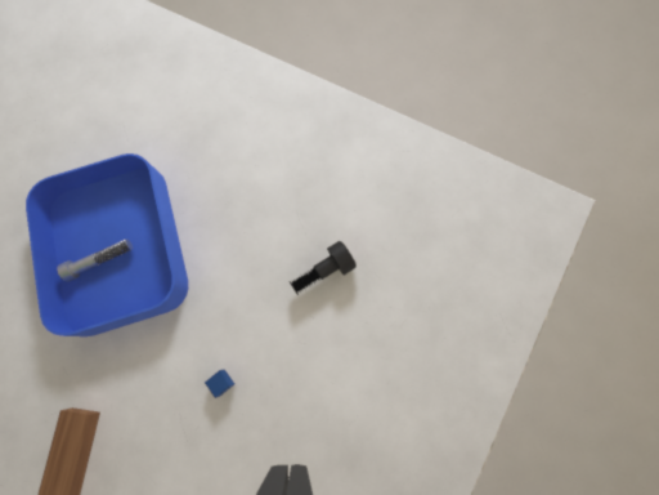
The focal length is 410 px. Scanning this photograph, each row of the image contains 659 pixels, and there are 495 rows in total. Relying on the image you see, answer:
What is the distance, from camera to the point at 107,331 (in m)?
0.394

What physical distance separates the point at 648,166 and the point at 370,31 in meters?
0.915

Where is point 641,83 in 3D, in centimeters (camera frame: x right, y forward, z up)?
(93.4, 123.2, 49.1)

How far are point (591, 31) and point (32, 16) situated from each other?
146.6 centimetres

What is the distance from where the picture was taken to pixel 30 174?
1.435 ft

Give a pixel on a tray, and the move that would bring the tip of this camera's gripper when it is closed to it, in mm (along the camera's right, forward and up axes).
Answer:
(95,224), offset (-225, 293, 90)

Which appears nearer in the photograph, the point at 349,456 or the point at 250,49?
the point at 349,456

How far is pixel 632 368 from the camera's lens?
3.433 ft

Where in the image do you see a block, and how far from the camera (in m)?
(219, 383), 0.361 m

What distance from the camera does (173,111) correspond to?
0.447 m

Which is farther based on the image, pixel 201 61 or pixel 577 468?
pixel 577 468

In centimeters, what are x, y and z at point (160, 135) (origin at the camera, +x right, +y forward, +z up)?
(-18.1, 44.1, 11.9)

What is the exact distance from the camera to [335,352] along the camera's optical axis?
0.380 meters

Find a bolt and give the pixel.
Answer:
(327, 267)

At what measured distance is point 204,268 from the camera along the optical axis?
1.326ft

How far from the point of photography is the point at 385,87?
1.270m

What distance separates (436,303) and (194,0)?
143.8cm

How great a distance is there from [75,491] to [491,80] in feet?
4.451

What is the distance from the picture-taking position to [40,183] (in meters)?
0.399

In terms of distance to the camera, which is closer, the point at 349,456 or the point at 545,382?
the point at 349,456
